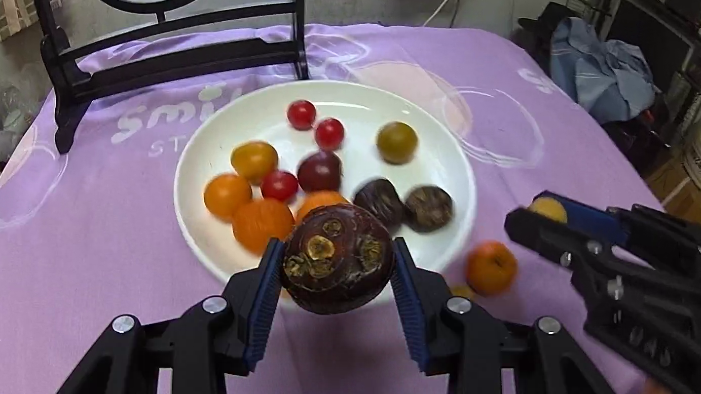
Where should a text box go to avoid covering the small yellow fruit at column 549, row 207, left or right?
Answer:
left
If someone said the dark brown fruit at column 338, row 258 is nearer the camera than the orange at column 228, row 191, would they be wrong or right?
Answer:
right
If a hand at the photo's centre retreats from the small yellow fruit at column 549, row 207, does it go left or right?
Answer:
left
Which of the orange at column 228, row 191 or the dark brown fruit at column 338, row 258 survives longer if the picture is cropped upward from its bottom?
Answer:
the orange
